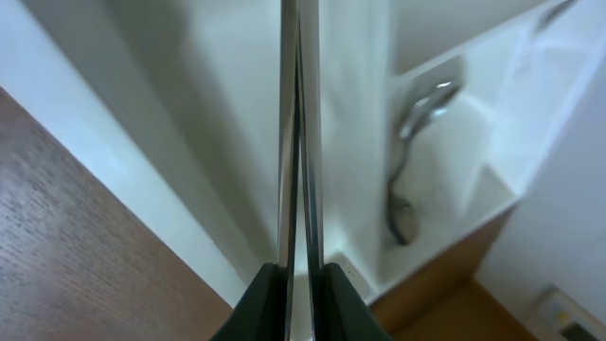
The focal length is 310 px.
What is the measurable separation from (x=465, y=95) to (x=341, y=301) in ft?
0.664

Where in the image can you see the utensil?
(299, 142)

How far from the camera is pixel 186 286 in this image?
0.232 metres

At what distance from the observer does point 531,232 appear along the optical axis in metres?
0.630

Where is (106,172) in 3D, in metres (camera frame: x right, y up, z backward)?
(-0.061, -0.001, -0.094)

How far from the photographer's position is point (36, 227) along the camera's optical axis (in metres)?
0.146

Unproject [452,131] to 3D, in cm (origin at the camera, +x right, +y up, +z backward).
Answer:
(12.0, 3.2, -24.7)

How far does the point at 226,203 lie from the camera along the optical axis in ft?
0.640

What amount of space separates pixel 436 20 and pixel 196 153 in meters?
0.140

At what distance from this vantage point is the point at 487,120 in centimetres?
21.6

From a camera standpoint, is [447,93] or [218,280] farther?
[447,93]

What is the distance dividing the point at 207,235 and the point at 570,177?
24.08 inches

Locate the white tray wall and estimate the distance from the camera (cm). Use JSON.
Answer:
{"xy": [142, 161], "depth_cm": 9.8}

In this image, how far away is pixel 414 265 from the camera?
326 millimetres

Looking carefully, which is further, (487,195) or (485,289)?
(485,289)

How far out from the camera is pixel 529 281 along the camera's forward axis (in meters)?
0.697

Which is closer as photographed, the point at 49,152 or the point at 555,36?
the point at 49,152

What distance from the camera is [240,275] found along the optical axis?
16.5 cm

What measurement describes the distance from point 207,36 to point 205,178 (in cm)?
7.7
